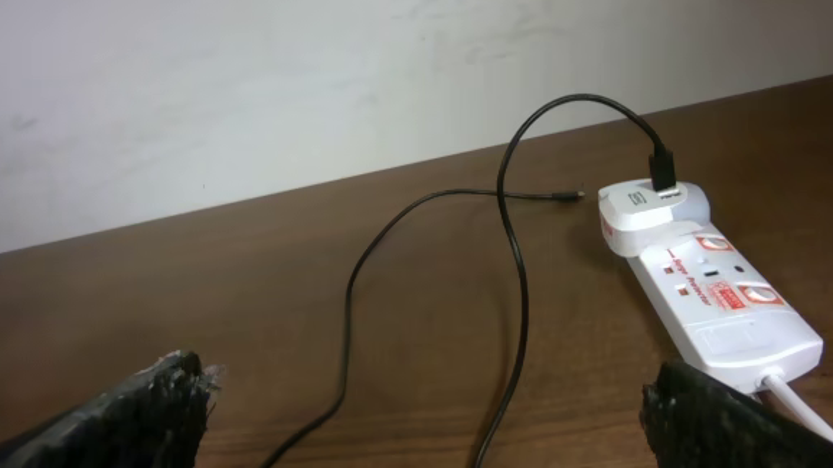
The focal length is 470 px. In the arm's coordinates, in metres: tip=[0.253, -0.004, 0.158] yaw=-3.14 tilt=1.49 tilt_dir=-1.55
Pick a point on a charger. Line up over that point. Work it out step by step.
Charger: at (525, 295)
Going straight down, the gripper lands: below the picture
Gap right in the picture ~ 0.030 m
Gap up in the picture ~ 0.219 m
Picture right, in the arm's axes = (cos(yaw), sin(yaw)) = (cos(-3.14), sin(-3.14)) = (-1.000, -0.002)
Picture up, in the arm's axes = (-sin(yaw), cos(yaw)) = (0.002, -1.000)
Move = gap right * picture right + gap up * picture up = 0.030 * (-1.000, -0.002) + 0.219 * (0.002, -1.000) = (-0.030, -0.219) m
New position = tip + move = (0.253, -0.004) + (-0.030, -0.219) = (0.223, -0.223) m
Length of the move = sqrt((-0.030)**2 + (-0.219)**2) = 0.221 m
Lined up to begin with (within 0.02 m)? 0.221 >= 0.02, so no
